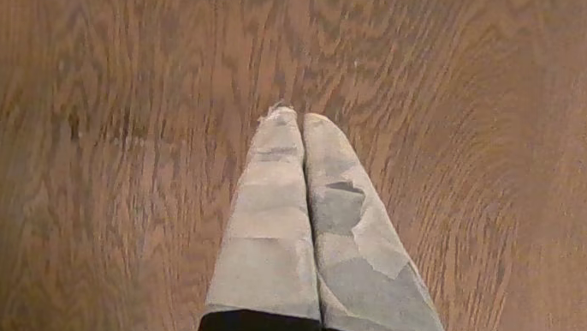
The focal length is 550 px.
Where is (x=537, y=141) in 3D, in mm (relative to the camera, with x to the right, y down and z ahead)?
(279, -27, 656)

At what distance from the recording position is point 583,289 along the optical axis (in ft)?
2.202

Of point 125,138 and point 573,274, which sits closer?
point 125,138

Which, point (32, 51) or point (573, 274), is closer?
point (32, 51)

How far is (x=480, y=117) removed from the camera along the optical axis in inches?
25.40

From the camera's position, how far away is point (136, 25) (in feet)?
1.925

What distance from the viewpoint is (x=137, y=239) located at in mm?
596

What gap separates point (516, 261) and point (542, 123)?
16.3cm

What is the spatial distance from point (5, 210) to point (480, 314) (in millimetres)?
550

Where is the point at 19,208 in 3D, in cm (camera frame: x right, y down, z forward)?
(-30.1, 4.8, 57.7)

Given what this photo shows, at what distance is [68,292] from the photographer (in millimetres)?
588

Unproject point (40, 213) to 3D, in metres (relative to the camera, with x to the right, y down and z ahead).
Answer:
(-0.278, 0.053, 0.580)

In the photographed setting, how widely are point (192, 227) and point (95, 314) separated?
14.4 centimetres

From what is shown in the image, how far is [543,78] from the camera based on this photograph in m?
0.654

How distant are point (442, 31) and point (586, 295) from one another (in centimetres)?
35.2

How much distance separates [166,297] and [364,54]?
350 mm

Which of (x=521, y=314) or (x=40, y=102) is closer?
(x=40, y=102)

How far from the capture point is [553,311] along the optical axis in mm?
667

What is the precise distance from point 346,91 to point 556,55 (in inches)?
9.79

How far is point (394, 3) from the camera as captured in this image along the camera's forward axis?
625mm

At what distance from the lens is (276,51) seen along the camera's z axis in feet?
1.998
